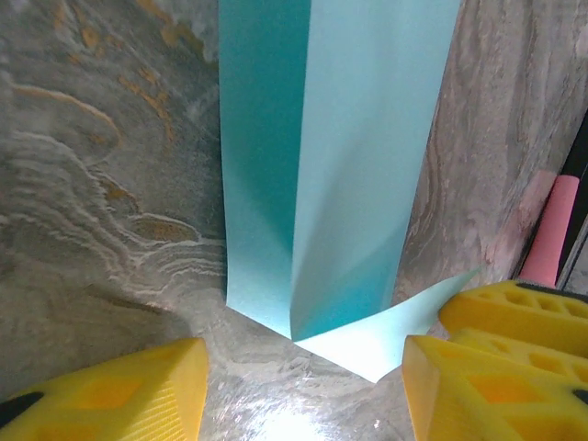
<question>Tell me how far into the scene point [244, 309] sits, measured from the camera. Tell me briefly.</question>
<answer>Maybe 3.7 in.</answer>
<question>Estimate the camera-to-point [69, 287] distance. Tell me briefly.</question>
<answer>Approximately 2.7 in.</answer>
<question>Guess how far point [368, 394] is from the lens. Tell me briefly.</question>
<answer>Depth: 8.1 in.</answer>
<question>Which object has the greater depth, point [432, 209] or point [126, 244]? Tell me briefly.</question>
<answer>Point [432, 209].</answer>
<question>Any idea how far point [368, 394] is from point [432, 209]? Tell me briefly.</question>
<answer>About 4.4 in, straight-line.</answer>
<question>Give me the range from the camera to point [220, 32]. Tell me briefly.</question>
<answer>Maybe 2.8 in.</answer>
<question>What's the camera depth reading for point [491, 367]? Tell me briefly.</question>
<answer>Looks like 2.8 in.</answer>
